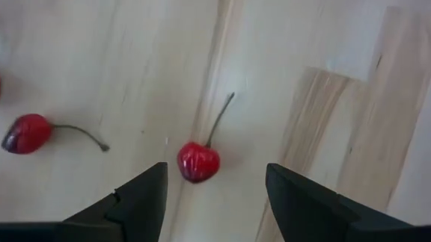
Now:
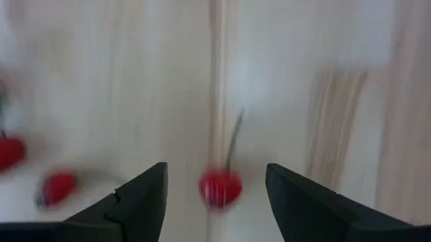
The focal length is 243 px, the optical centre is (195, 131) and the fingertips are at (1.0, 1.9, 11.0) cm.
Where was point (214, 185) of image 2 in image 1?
[194, 157]
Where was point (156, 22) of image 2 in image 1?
out of view
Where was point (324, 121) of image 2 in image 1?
[304, 115]
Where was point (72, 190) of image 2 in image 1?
[46, 142]
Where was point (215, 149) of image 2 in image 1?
[199, 122]
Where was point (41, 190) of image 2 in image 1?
[12, 134]
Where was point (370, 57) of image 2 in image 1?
[351, 69]
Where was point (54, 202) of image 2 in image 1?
[26, 152]
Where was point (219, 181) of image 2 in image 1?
[199, 154]
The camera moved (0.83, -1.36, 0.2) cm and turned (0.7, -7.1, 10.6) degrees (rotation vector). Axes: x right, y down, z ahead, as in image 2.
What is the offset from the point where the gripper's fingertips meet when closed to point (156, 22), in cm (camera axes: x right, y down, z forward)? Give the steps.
Match in image 1: out of view, so can't triangulate
Depth ≈ 13.9 cm
Right of the camera = (x − centre x) × depth ÷ focal length = (156 − 195) × 13.9 ÷ 243 = -2.2 cm
Down from the camera = (y − centre y) × depth ÷ focal length = (22 − 131) × 13.9 ÷ 243 = -6.2 cm
From the fingertips = (right, down, depth) − fingertips = (-2.2, -6.2, 13.9) − (1.0, 1.9, 11.0) = (-3.2, -8.1, 2.9) cm
Is that point where the fingertips would close? no
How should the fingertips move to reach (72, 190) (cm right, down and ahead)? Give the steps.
Match in image 1: (46, 142)
Lens distortion: small
With the camera's turn undone = (46, 142) rotated by (-0.7, 7.1, -10.6) degrees = (89, 167)
Disparity in y = 167 − 190 = -23 px
Pixels from centre = 167 − 131 = 36 px
Depth = (focal length × move down − pixels from centre × move ahead) ÷ disparity = (243 × (-1.36) − 36 × 0.2) ÷ (-23) = (-330.48 − 7.2) ÷ (-23) = -337.68 ÷ (-23) = 14.7 cm
Right of the camera = (x − centre x) × depth ÷ focal length = (72 − 195) × 14.7 ÷ 243 = -7.4 cm
Down from the camera = (y − centre y) × depth ÷ focal length = (190 − 131) × 14.7 ÷ 243 = 3.6 cm
From the fingertips = (right, down, depth) − fingertips = (-7.4, 3.6, 14.7) − (1.0, 1.9, 11.0) = (-8.4, 1.7, 3.7) cm
Is that point where the fingertips would close? no
